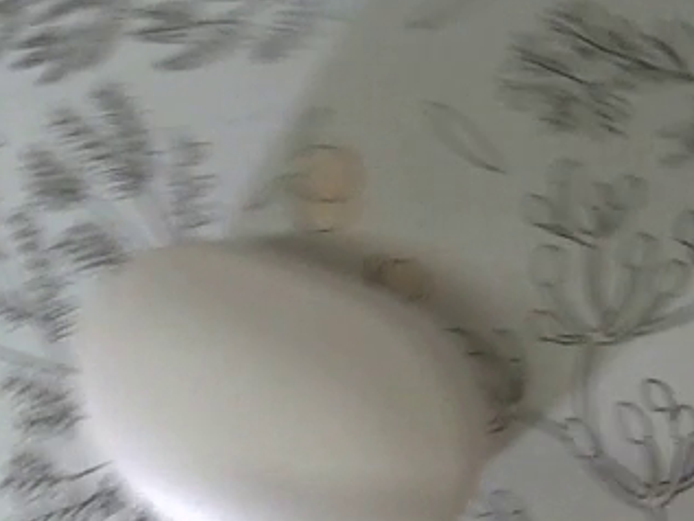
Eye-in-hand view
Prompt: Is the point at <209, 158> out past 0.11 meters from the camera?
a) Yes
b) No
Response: a)

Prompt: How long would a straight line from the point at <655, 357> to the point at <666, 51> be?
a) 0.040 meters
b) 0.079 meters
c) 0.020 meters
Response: a)

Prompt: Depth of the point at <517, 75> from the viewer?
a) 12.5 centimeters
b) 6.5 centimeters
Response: a)

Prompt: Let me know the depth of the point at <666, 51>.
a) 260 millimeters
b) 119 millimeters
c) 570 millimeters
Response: b)

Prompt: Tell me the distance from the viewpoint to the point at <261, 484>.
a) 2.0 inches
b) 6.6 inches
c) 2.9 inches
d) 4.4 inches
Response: d)

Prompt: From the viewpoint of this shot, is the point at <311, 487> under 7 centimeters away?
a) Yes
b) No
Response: b)

